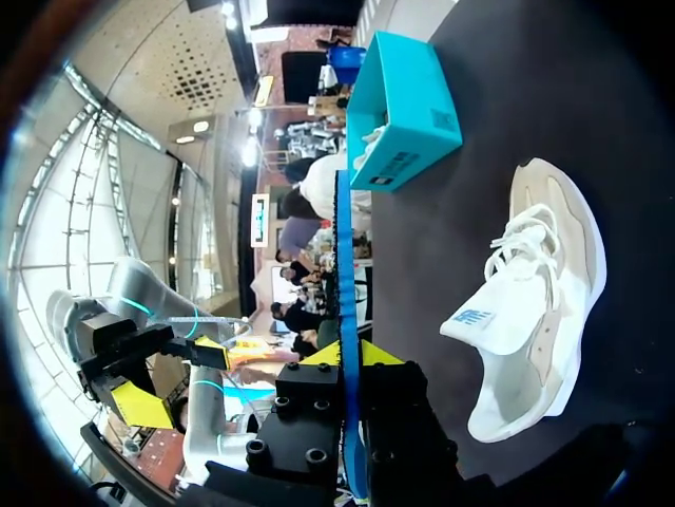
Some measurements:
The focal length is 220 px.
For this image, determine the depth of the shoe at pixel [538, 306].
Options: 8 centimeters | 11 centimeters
11 centimeters
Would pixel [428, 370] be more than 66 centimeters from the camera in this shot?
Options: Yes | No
No
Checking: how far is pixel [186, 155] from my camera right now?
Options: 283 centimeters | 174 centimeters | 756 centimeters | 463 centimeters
463 centimeters
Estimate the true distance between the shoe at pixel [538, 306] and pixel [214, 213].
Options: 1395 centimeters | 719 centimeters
719 centimeters
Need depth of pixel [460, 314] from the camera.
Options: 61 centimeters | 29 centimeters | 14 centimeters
14 centimeters
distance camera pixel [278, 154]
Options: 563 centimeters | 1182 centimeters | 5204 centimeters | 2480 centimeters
563 centimeters
